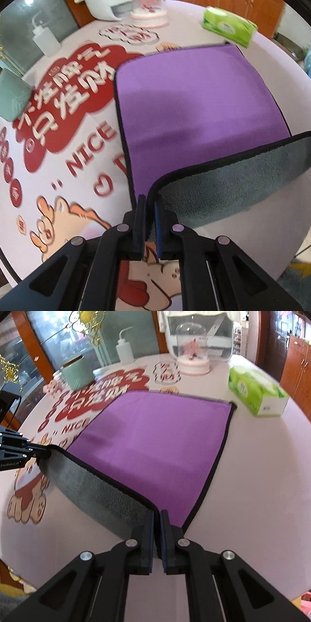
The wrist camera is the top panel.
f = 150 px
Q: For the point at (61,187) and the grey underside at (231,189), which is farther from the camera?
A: The point at (61,187) is farther.
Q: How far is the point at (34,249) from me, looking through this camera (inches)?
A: The point at (34,249) sits about 6.3 inches away.
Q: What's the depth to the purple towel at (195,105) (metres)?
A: Somewhere near 0.203 metres.
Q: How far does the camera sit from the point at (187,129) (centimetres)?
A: Depth: 19.4 centimetres.
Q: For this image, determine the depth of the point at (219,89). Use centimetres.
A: Its depth is about 20.8 centimetres.
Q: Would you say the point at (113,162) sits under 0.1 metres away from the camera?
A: Nope.
